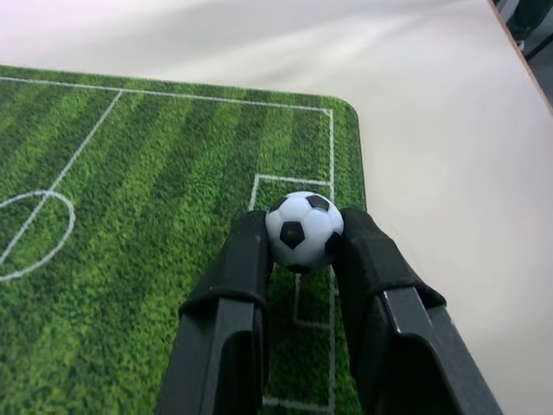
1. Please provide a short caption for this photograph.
Gripper holding a miniature soccer ball
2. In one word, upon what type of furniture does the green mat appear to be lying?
Table
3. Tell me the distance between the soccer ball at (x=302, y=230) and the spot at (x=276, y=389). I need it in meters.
about 0.041 metres
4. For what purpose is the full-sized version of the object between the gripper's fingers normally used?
It is normally kicked by players in a game of soccer.
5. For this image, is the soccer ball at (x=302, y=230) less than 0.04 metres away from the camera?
no
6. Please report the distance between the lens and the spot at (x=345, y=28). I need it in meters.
about 0.228 metres
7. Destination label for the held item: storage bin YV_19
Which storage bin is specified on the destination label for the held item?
YV_19
